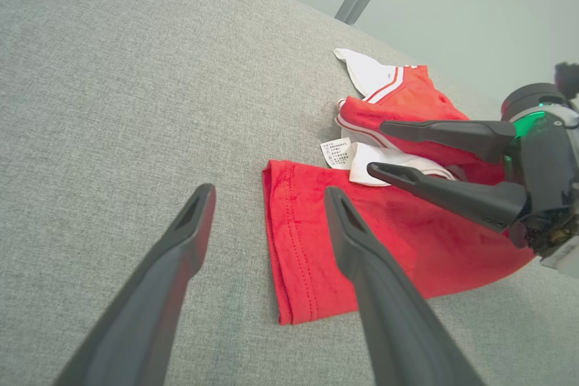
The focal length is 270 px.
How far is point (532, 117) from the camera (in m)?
0.166
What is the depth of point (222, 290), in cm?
16.1
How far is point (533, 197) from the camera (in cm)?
13.7
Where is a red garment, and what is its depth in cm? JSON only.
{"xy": [455, 257], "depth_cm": 19.9}
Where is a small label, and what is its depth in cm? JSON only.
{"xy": [335, 148], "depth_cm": 22.8}
